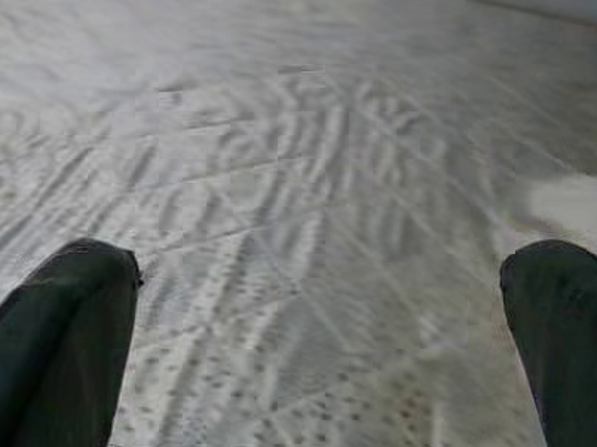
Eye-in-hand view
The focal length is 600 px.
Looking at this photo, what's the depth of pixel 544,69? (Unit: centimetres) 104.0 centimetres
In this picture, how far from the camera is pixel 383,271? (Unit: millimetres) 622 millimetres
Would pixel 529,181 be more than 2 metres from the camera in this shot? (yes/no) No
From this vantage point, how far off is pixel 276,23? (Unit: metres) 1.011 metres
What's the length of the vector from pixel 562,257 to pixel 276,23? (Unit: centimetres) 98.1 centimetres
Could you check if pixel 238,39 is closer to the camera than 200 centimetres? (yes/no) Yes
